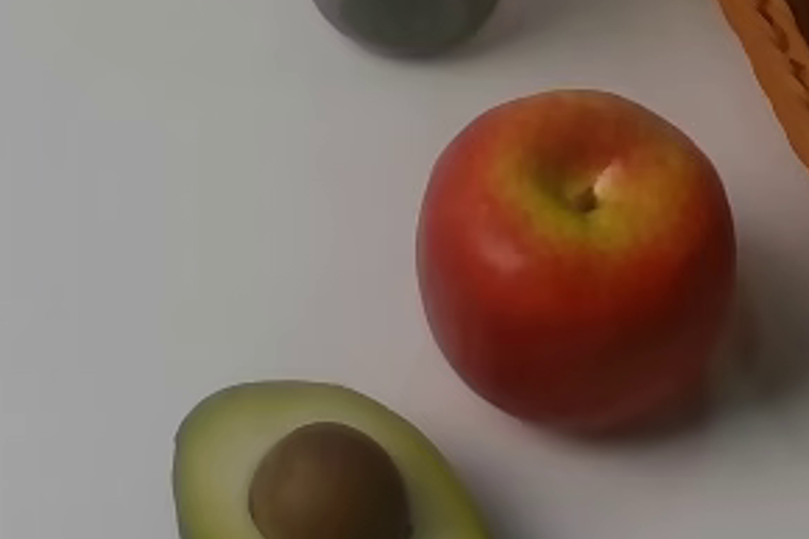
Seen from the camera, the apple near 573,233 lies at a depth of 37.9 cm.
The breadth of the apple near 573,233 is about 7.3 cm.
